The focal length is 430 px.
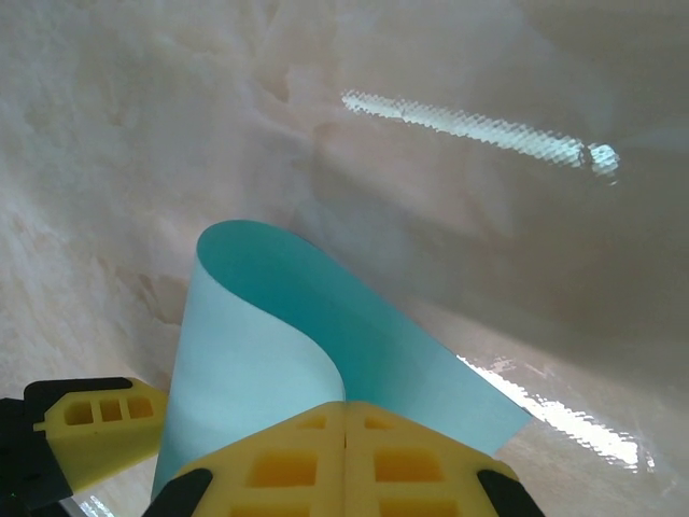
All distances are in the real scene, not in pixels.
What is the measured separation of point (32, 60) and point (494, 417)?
235 mm

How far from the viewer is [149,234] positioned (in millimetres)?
176

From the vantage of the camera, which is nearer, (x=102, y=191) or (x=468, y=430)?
(x=468, y=430)

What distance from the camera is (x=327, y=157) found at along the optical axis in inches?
4.55

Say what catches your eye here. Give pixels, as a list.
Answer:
- sheet (248, 355)

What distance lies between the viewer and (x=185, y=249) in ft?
0.54

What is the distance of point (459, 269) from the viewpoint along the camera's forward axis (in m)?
0.10

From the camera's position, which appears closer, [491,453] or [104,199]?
[491,453]

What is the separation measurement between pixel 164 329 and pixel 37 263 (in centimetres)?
12.7

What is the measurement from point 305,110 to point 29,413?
0.15 meters

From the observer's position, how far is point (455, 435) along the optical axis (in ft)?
0.38

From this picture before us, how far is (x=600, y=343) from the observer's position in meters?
0.09

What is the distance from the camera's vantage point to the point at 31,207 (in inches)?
9.25

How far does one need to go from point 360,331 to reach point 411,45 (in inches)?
2.90

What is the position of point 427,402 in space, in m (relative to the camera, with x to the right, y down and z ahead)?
(0.023, 0.039, 0.118)

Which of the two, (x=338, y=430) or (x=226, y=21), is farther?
(x=226, y=21)

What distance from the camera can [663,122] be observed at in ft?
0.24

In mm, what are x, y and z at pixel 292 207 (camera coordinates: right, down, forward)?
(-16, -17, 128)
